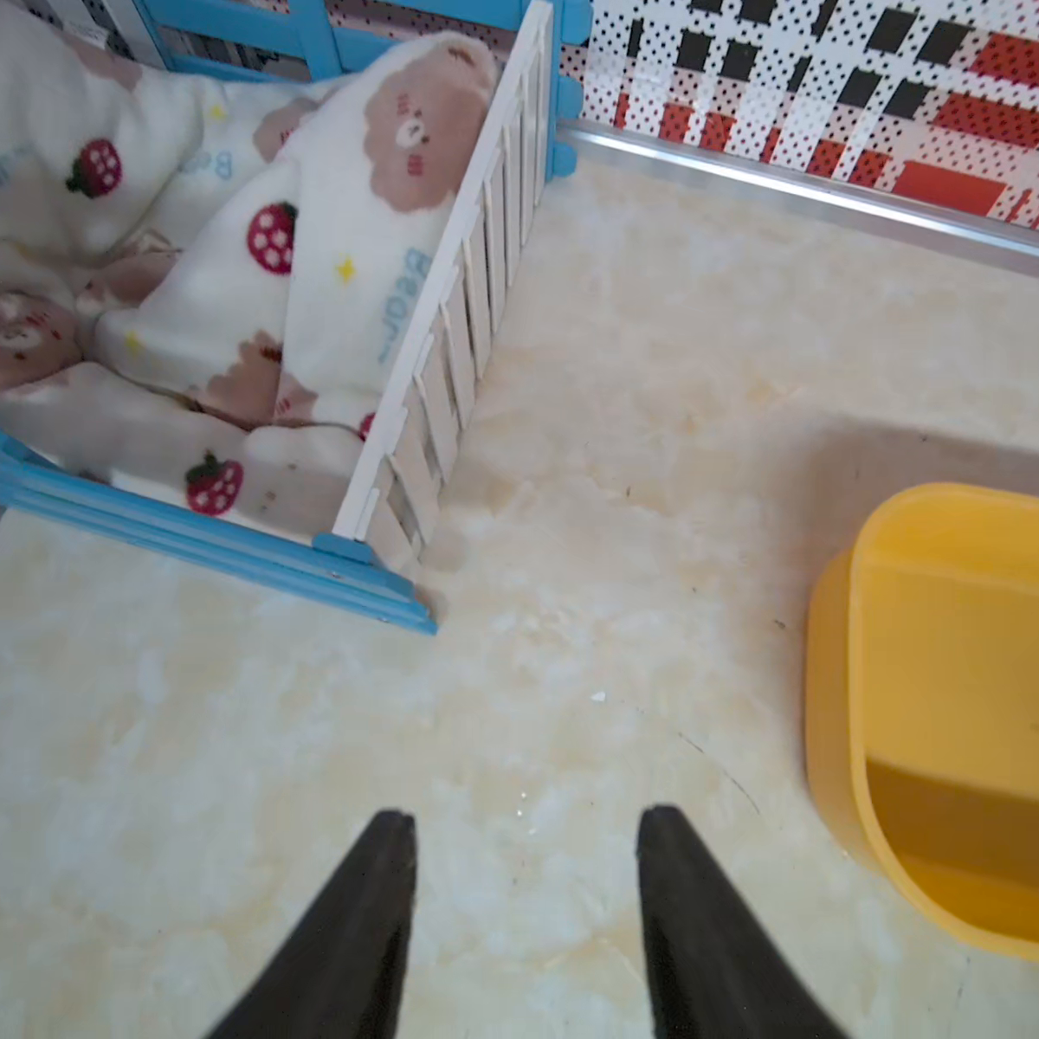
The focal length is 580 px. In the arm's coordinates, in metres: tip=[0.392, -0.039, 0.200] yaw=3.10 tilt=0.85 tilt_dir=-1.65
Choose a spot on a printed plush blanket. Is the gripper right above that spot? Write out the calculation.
Printed plush blanket: pixel (162, 243)
Spot straight below the gripper: (503, 792)
Error right in the image ≈ -0.197 m
Error up in the image ≈ 0.271 m
Image right, in the arm's axes = (cos(yaw), sin(yaw)) = (cos(3.10), sin(3.10)) = (-0.999, 0.042)
Image up, in the arm's axes = (-sin(yaw), cos(yaw)) = (-0.042, -0.999)
Move = error right × image right + error up × image up = -0.197 × (-0.999, 0.042) + 0.271 × (-0.042, -0.999) = (0.185, -0.279) m
New position = tip + move = (0.392, -0.039) + (0.185, -0.279) = (0.577, -0.318) m
Distance to move = √(0.185² + (-0.279)²) = 0.335 m
Lined up (within 0.02 m)? 0.335 ≥ 0.02, so no
